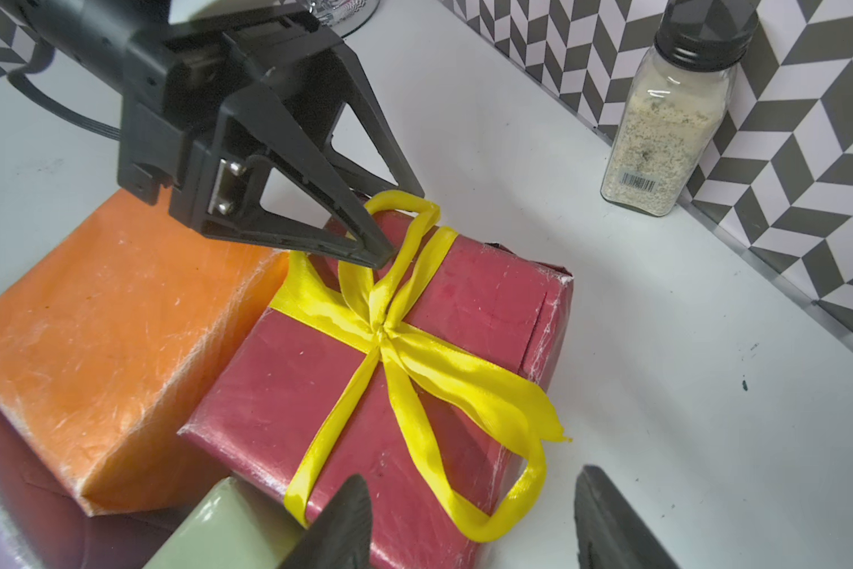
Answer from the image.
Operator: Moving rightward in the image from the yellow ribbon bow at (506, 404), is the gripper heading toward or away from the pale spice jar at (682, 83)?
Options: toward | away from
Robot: toward
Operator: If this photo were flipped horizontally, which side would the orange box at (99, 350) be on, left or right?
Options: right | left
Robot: right
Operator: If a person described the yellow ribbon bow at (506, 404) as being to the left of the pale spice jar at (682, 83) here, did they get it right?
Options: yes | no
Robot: yes
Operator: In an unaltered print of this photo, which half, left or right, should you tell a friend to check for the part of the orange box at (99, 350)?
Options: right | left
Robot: left
